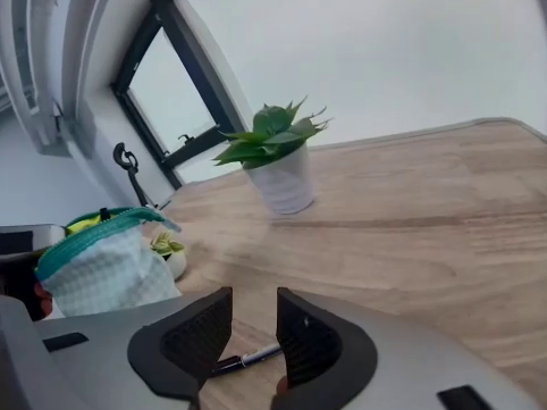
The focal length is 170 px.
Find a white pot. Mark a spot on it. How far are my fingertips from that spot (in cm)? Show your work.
Where the fingertips would meet: pixel (242, 286), depth ≈ 10.7 cm
White pot: pixel (284, 184), depth ≈ 23.2 cm
Forward = object depth − fingertip depth = 23.2 − 10.7 = 12.5 cm
Right of the fingertips ≈ 4.9 cm
Down from the fingertips ≈ -8.2 cm
Distance = √(forward² + right² + down²) = √(12.5² + 4.9² + (-8.2)²) = 15.7 cm
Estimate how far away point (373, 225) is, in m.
0.177
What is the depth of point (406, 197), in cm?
17.8
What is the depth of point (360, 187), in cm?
23.9
